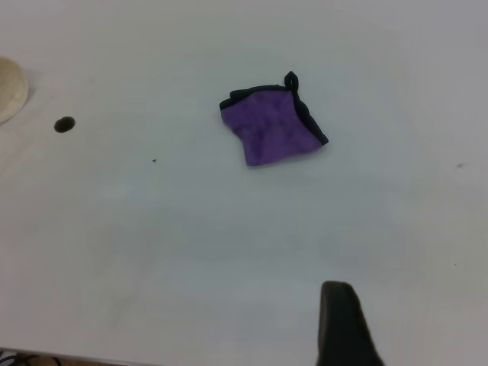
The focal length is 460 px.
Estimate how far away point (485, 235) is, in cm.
50.0
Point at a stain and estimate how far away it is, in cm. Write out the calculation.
Location: (65, 124)
Opposite edges: (55, 129), (74, 119)
Size in pixels = √((74 − 55)² + (129 − 119)²) = 21 px
Physical size ≈ 2.8 cm
Distance = focal length × physical size ÷ size in pixels = 460 × 2.8 ÷ 21 = 61.3 cm
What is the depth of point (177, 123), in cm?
62.1
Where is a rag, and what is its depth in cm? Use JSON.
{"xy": [271, 130], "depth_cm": 59.3}
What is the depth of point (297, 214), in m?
0.532
